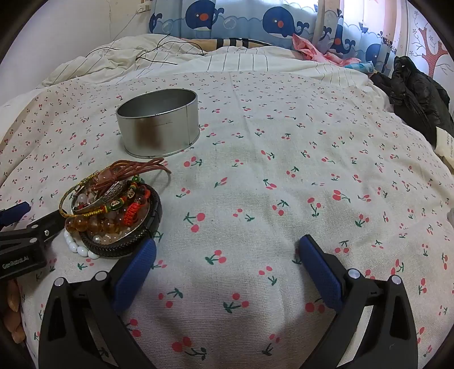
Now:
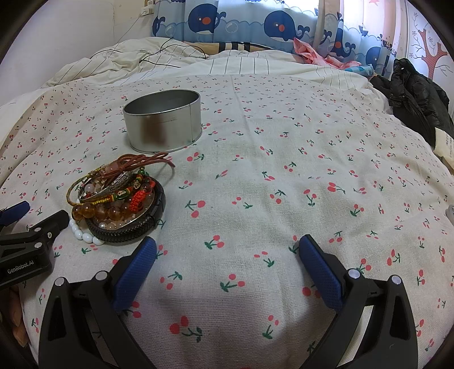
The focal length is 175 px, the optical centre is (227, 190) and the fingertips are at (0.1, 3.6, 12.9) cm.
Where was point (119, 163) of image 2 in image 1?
[112, 170]
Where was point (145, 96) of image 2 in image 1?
[140, 96]
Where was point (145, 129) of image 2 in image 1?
[139, 133]
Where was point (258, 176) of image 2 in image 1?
[259, 184]
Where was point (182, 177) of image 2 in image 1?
[179, 184]
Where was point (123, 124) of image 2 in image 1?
[117, 126]
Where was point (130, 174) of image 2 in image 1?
[125, 182]
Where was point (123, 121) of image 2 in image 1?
[117, 123]
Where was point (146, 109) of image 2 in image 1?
[140, 111]
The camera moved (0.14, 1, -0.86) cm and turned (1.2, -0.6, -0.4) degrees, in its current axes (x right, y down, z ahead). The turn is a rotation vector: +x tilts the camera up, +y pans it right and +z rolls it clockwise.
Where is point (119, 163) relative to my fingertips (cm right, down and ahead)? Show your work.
Match in image 1: (112, 170)
Lens distortion: too large to triangulate
Depth ≈ 13.5 cm
Right of the camera ≈ -9.8 cm
Down from the camera ≈ -2.5 cm
From the fingertips = (right, down, depth) - fingertips = (-9.8, -2.5, 13.5) - (0.1, 3.6, 12.9) = (-9.9, -6.1, 0.6) cm
Would closing now pinch that exact spot? no
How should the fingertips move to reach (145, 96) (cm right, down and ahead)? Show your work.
Match in image 1: (140, 96)
Lens distortion: too large to triangulate
Depth ≈ 20.2 cm
Right of the camera ≈ -11.7 cm
Down from the camera ≈ -13.3 cm
From the fingertips = (right, down, depth) - fingertips = (-11.7, -13.3, 20.2) - (0.1, 3.6, 12.9) = (-11.8, -16.9, 7.3) cm
Would closing now pinch that exact spot? no
